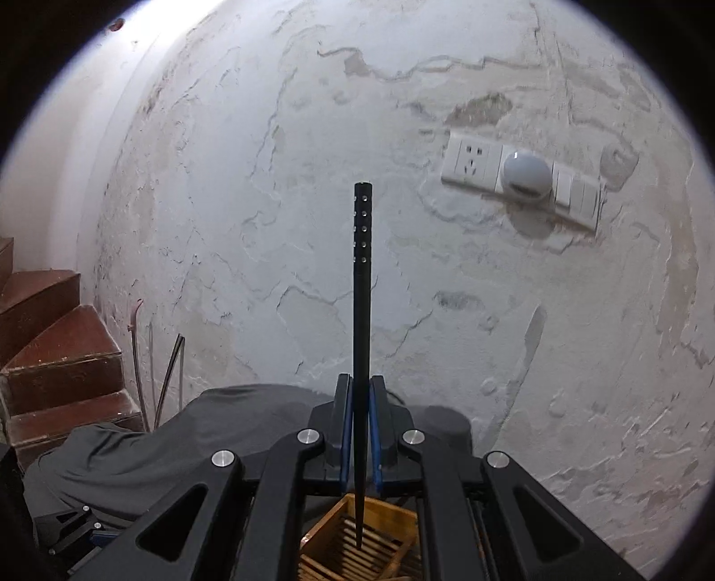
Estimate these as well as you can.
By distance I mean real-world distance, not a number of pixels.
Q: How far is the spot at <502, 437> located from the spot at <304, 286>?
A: 424 mm.
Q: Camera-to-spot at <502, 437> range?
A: 357 mm.
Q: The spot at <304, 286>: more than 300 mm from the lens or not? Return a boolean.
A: True
